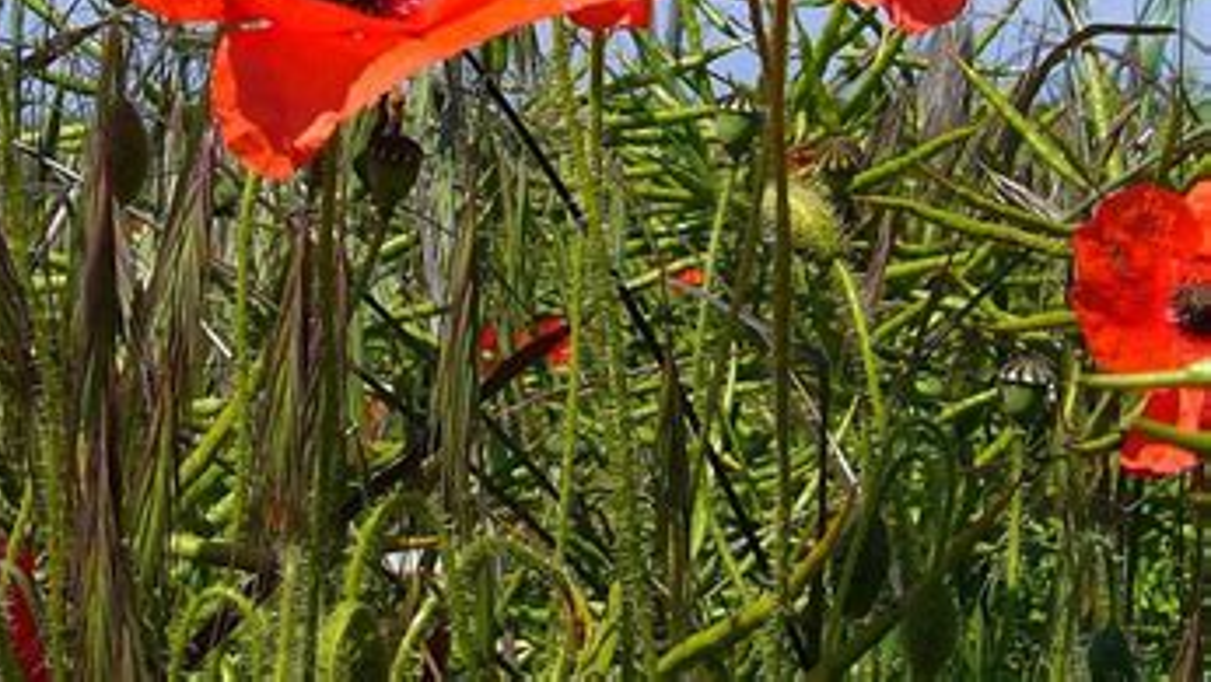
What's the span of the small poppy bud on stem at pixel column 124, row 148 along its longest direction (centimetres)? Format: JSON
=> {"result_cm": 1.6}
